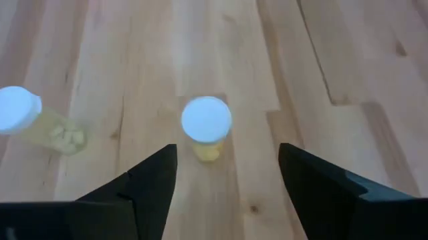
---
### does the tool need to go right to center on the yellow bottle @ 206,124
Nope

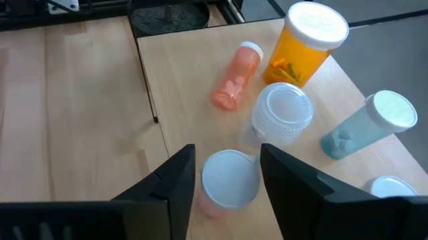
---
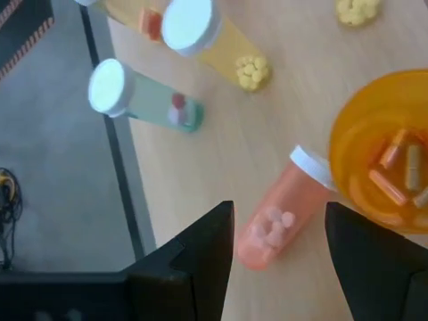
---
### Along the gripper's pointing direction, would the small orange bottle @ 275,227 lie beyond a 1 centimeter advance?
Yep

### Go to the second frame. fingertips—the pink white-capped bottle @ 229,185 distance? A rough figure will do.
2 centimeters

